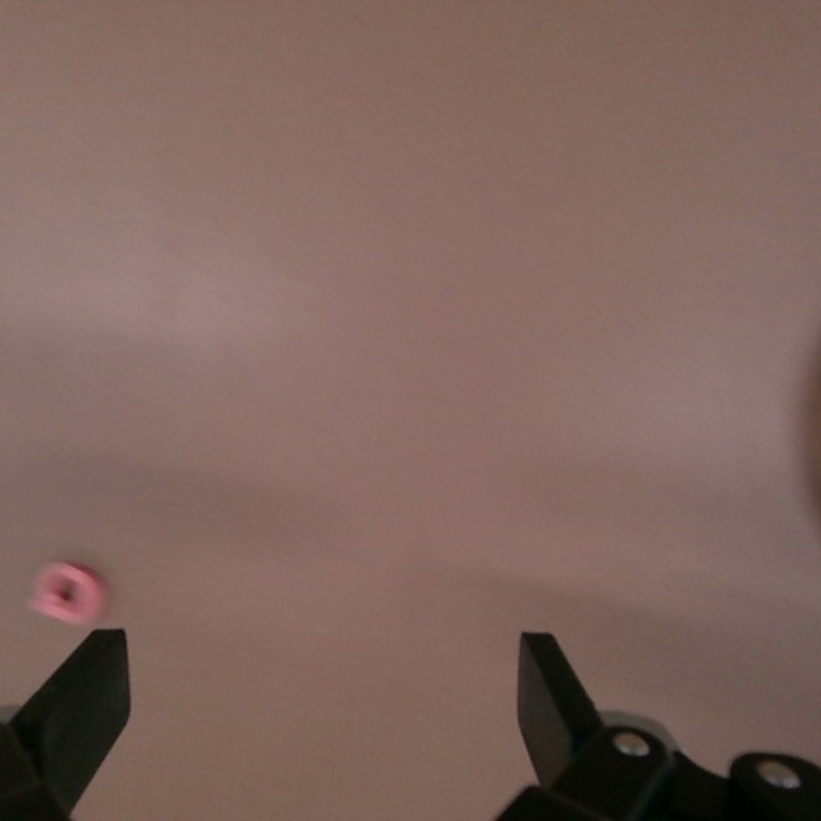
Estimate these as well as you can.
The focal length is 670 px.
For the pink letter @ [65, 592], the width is 4.2 centimeters.
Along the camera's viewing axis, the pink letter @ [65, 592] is 37.8 centimeters out.
